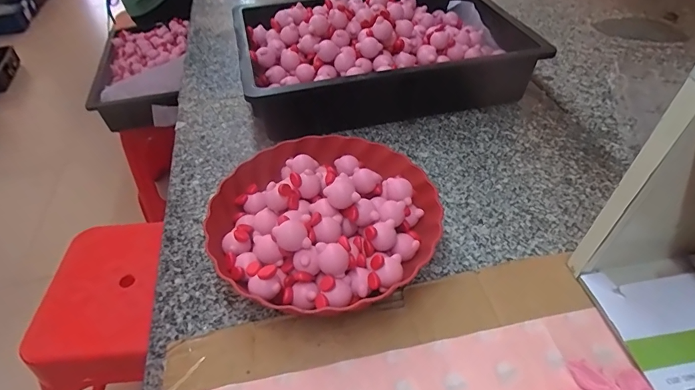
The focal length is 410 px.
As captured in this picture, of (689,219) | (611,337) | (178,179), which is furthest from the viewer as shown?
(178,179)

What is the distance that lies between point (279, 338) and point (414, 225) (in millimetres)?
187

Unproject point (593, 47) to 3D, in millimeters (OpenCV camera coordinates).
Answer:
(457, -274, 758)

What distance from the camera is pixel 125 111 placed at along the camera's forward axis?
94.5cm

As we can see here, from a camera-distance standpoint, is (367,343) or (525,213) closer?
(367,343)

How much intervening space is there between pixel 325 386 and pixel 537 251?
26.7cm

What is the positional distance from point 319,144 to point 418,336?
26.1 cm

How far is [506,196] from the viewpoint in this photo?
50.3cm

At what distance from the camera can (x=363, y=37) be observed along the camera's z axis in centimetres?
58.7

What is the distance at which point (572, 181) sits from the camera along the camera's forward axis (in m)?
0.518

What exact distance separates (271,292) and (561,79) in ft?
1.996

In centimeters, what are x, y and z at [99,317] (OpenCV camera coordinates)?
(-41.4, 20.5, 68.1)

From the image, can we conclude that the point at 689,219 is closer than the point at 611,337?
No

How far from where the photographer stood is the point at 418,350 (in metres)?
0.364

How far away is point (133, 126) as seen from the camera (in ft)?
3.359

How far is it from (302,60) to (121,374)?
22.49 inches

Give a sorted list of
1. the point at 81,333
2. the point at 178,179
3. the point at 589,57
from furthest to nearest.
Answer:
1. the point at 589,57
2. the point at 81,333
3. the point at 178,179

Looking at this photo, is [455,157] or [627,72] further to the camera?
[627,72]

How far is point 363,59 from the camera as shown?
580 mm

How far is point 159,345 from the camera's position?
14.79 inches

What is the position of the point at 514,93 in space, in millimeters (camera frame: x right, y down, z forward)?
(254, -155, 618)

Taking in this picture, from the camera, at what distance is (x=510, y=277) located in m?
0.419

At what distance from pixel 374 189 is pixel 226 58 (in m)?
0.445
